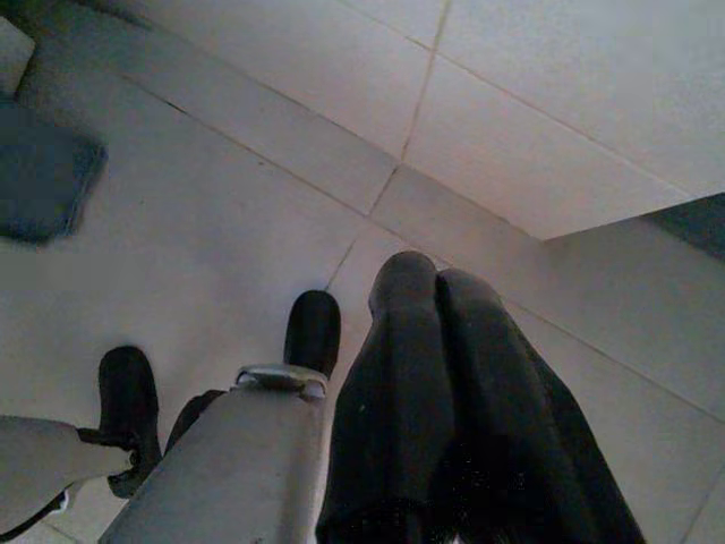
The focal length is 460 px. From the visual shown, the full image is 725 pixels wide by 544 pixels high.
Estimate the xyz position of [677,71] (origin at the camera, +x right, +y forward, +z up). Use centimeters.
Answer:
(17.0, 24.5, 10.6)

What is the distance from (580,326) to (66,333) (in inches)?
27.91

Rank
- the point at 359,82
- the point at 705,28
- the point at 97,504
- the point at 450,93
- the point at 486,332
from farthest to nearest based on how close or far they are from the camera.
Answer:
1. the point at 97,504
2. the point at 359,82
3. the point at 450,93
4. the point at 705,28
5. the point at 486,332

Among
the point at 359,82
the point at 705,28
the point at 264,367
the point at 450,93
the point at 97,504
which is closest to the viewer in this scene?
the point at 705,28

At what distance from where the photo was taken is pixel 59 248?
62.4 centimetres

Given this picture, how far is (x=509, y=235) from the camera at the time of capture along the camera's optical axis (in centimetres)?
64.2

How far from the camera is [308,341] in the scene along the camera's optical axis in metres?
0.593

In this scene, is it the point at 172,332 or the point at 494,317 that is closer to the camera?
the point at 494,317

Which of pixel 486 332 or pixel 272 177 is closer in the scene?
pixel 486 332

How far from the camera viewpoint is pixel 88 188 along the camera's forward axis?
0.631 metres

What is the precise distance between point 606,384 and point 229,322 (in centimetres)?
53.2

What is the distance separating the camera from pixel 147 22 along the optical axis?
63.0 cm

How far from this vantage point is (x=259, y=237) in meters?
0.635

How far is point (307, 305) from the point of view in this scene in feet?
2.009

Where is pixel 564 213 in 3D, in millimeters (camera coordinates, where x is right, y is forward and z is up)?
(226, 509, 62)

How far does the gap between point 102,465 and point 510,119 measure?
516 millimetres

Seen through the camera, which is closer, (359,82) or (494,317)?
(494,317)

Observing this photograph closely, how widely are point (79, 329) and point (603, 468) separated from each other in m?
0.699

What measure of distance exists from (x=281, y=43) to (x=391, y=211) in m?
0.258

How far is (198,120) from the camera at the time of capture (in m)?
0.641

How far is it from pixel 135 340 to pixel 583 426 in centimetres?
65.7

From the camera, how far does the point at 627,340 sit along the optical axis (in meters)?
0.643

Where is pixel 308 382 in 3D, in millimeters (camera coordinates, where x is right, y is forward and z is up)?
(-36, 305, -76)
